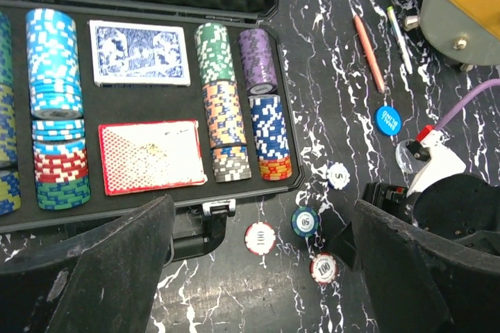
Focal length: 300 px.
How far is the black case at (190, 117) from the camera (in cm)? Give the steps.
Physical span ≈ 27.0 cm
Opposite edges: (17, 117), (292, 117)
Span in the image = 292 - 17 = 275 px
Distance from the camera = focal length × physical span / span in the image = 300 × 27.0 / 275 = 29.5 cm
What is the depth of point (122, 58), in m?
0.293
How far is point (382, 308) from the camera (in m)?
0.110
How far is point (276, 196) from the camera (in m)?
0.393
